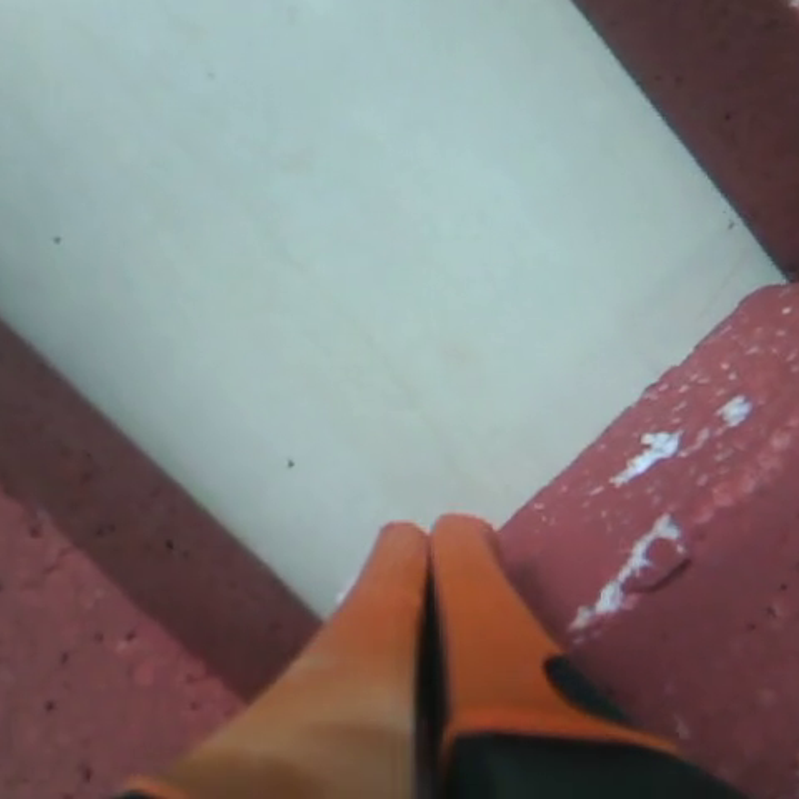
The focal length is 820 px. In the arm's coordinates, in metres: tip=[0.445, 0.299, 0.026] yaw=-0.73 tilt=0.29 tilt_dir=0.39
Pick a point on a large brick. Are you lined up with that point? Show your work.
Large brick: pixel (748, 558)
Where the gripper would land: (404, 506)
Error right in the image ~ 0.046 m
Error up in the image ~ 0.004 m
Image right, in the arm's axes = (cos(yaw), sin(yaw)) = (cos(-0.73), sin(-0.73)) = (0.745, -0.667)
Image up, in the arm's axes = (-sin(yaw), cos(yaw)) = (0.667, 0.745)
Move = error right * image right + error up * image up = 0.046 * (0.745, -0.667) + 0.004 * (0.667, 0.745) = (0.037, -0.028) m
New position = tip + move = (0.445, 0.299) + (0.037, -0.028) = (0.482, 0.271) m
Distance to move = sqrt(0.037**2 + (-0.028)**2) = 0.046 m
Lined up (within 0.02 m)? 0.046 >= 0.02, so no
